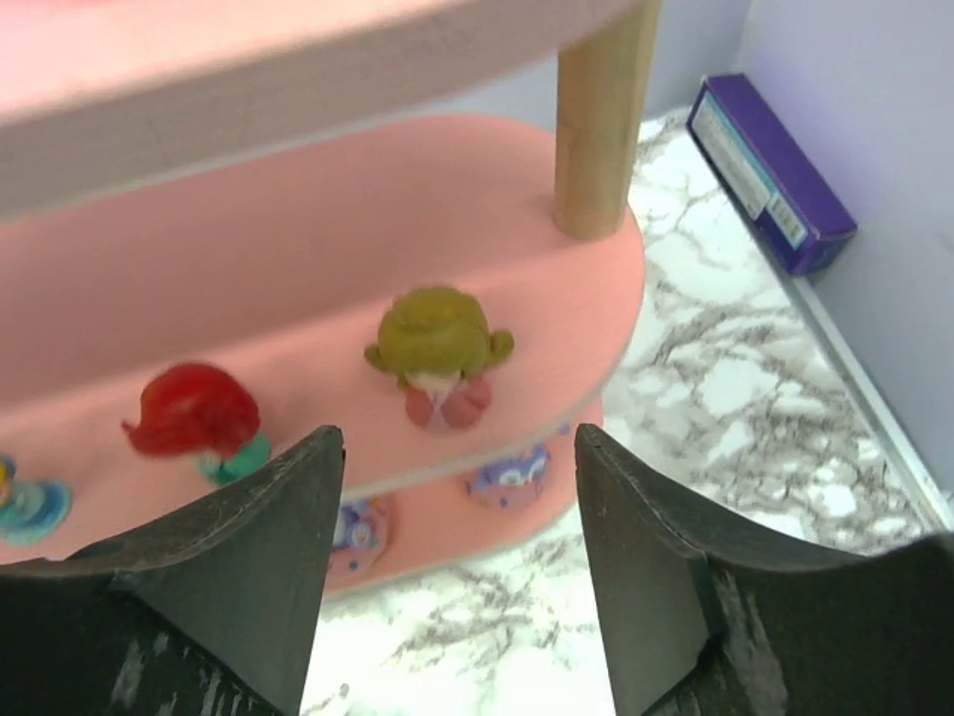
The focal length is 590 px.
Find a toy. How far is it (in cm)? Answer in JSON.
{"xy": [438, 343], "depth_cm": 17.9}
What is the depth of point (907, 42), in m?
0.359
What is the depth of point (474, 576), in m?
0.374
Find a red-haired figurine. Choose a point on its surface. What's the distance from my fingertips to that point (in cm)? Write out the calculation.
Where the fingertips would meet: pixel (457, 438), depth: about 14.9 cm
Red-haired figurine: pixel (200, 413), depth: about 17.6 cm
Ahead = object depth - fingertip depth = 17.6 - 14.9 = 2.7 cm
Right of the fingertips: about -7.9 cm
Down from the fingertips: about -0.4 cm
Distance = sqrt(ahead^2 + right^2 + down^2) = sqrt(2.7^2 + (-7.9)^2 + (-0.4)^2) = 8.4 cm
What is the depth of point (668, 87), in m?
0.536
